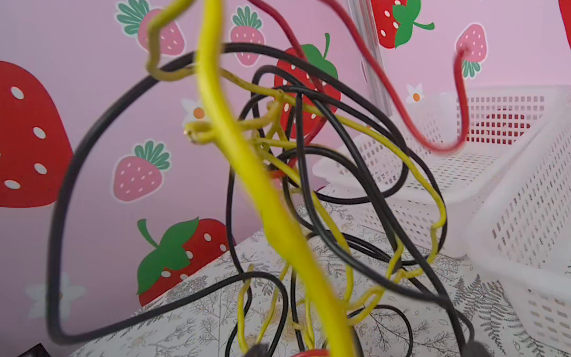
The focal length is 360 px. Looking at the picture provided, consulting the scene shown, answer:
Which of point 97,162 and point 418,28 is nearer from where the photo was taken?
point 97,162

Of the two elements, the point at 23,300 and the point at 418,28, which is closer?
the point at 23,300

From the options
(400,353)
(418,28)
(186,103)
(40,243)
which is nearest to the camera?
(400,353)

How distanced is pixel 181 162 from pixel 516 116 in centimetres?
56.9

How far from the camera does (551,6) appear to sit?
1.517 feet

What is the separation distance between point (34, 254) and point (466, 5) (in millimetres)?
758

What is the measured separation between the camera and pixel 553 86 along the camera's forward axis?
466 millimetres

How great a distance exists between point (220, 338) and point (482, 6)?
2.058ft

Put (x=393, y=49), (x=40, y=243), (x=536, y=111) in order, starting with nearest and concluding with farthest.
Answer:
(x=536, y=111)
(x=40, y=243)
(x=393, y=49)

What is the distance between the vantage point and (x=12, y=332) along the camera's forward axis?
57.4cm

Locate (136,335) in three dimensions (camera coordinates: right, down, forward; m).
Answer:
(-0.181, 0.188, 0.524)

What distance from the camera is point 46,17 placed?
1.758 feet

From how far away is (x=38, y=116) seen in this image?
548 millimetres

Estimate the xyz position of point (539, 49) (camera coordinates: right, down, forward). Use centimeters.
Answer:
(41.7, -20.0, 50.0)

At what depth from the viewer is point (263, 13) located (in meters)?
0.68

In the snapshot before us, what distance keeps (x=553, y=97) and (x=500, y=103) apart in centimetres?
9.1

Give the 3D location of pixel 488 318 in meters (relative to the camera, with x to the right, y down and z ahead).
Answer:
(0.194, 0.126, 0.310)

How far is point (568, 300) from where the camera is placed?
0.608 ft

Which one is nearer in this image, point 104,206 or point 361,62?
point 104,206

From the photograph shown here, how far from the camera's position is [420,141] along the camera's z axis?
59.5 centimetres

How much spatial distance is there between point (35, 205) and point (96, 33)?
0.761 feet

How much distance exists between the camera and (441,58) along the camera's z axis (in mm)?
662

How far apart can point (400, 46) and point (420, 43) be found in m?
0.06
